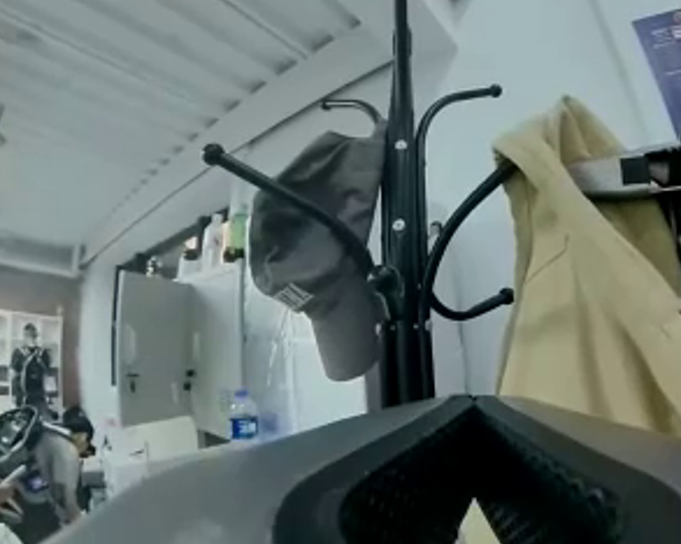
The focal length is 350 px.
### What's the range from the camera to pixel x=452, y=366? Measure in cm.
Approx. 84.7 centimetres.

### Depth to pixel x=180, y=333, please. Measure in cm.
Approx. 115.6 centimetres.

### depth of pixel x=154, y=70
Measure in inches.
Approx. 66.7 inches.

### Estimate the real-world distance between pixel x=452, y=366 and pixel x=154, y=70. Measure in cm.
Approx. 197.8 centimetres.

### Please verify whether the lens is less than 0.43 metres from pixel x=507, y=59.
Nope.

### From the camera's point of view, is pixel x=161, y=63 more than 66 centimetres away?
Yep.

